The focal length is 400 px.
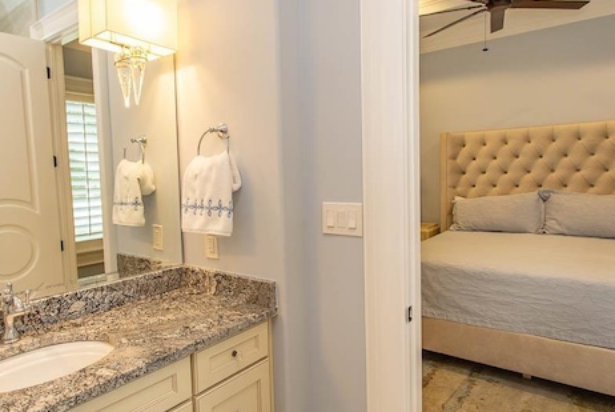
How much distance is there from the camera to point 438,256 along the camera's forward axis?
112 inches

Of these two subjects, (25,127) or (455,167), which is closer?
(25,127)

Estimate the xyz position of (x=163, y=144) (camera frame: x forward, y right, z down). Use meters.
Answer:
(1.67, -0.63, -0.27)

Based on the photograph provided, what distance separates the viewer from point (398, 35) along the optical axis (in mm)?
1250

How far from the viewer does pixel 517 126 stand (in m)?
4.01

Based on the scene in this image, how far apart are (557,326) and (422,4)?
112 inches

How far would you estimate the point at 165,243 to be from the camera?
170cm

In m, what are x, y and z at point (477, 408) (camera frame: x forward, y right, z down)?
(2.26, 0.91, 1.10)

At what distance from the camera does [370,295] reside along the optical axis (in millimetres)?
1363

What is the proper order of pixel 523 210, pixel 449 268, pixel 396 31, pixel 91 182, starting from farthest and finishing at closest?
pixel 523 210 → pixel 449 268 → pixel 91 182 → pixel 396 31

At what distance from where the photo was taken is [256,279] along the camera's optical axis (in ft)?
4.84

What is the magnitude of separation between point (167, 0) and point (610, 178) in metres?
3.76

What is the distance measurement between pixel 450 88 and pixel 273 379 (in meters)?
3.75

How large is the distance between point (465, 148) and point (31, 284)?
397 cm

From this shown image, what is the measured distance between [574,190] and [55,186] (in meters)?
4.02

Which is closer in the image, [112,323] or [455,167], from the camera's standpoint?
[112,323]

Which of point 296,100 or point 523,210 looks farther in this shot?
point 523,210

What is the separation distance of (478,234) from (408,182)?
261 cm

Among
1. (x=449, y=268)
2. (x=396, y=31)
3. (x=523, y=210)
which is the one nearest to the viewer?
(x=396, y=31)

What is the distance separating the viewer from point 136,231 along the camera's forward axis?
5.35 ft

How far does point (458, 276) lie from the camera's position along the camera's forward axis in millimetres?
2616

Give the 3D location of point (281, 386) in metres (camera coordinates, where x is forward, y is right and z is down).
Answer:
(1.46, -0.10, 0.66)

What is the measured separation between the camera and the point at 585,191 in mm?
3694
